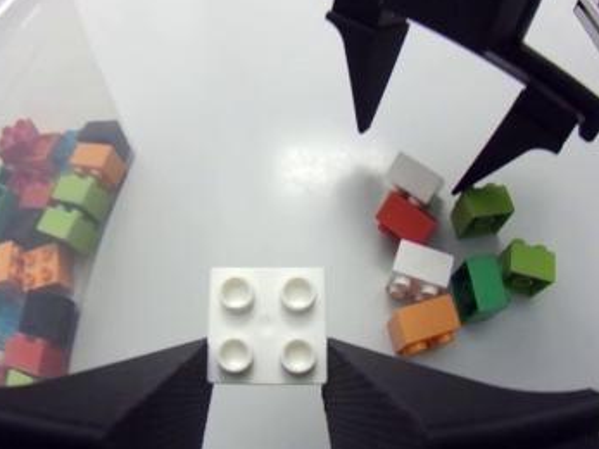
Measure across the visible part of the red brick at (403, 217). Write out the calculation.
Actual size: about 3.1 cm
Endpoints: (382, 205), (430, 234)
Size in the image = sqrt((430 - 382)^2 + (234 - 205)^2) = 56 px
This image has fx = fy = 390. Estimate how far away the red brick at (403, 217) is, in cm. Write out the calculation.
Distance from the camera = focal length * actual size / size in the image = 390 * 3.1 / 56 = 21.6 cm
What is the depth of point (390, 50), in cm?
20.1
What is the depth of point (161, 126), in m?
0.308
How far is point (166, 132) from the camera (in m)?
0.304
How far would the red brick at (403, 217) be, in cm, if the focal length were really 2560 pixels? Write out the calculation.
Distance from the camera = focal length * actual size / size in the image = 2560 * 3.1 / 56 = 141.7 cm
